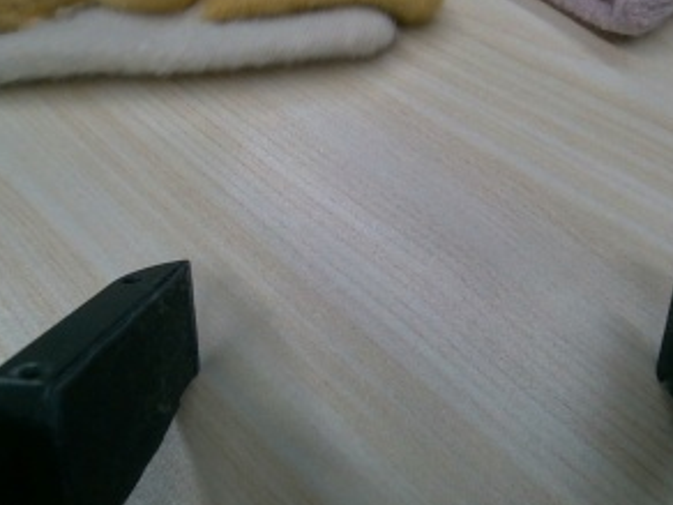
**Which is closer to where the photo was taken from, the point at (63, 95) or the point at (231, 261)?**
the point at (231, 261)

**How far does the point at (3, 300) lie from the point of view of this shot in cm?**
11.2 centimeters

**How far away from the viewer does the point at (628, 270) sit in cm?**
10.3 centimeters

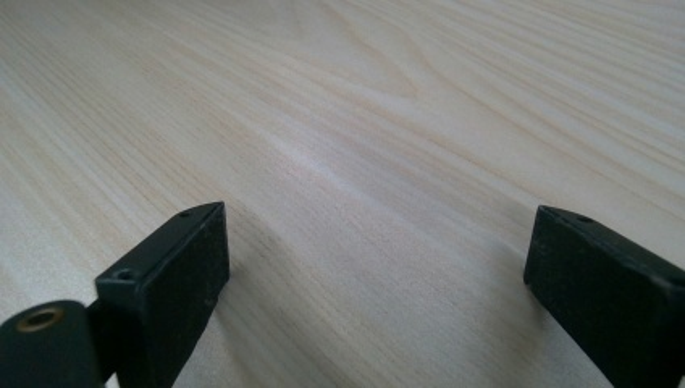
**Which is closer to where the photo was taken from, the point at (113, 136) or the point at (84, 21)?**
the point at (113, 136)

**How far does the point at (432, 288) lie from the point of view of this shot in cm?**
9.8 centimeters

**How far away from the viewer does the point at (491, 371) sit in cm?**
8.9 centimeters

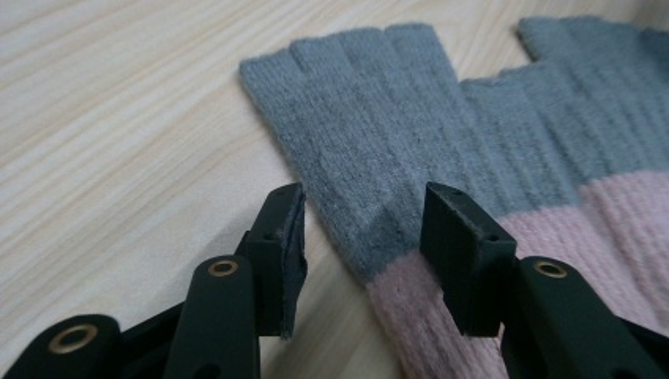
**Which is closer to where the photo was taken from, the point at (620, 109) or the point at (647, 294)?**
the point at (647, 294)

**How far does the point at (426, 209) lie from the point of view of this shot in cm?**
9.4 centimeters

**How far away from the viewer does the point at (235, 21) sit in cm?**
15.8 centimeters

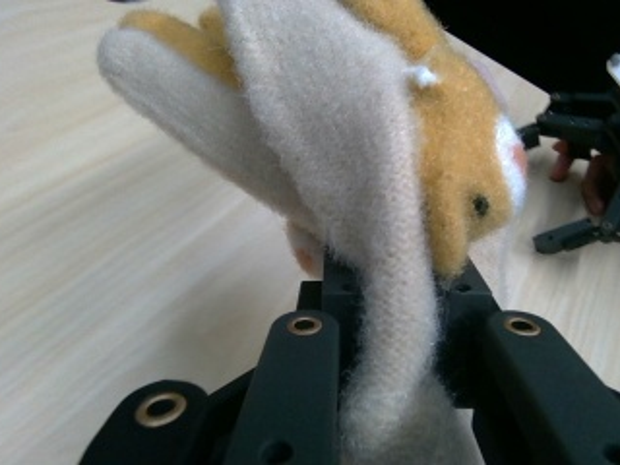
**Which is closer to where the photo was taken from, the point at (617, 113) or the point at (169, 254)?**
the point at (169, 254)

**How far does the point at (340, 235) lie from the point of view of this shot in cm?**
9.4 centimeters

**How far away from the viewer does the point at (341, 111) sit in cm?**
8.7 centimeters

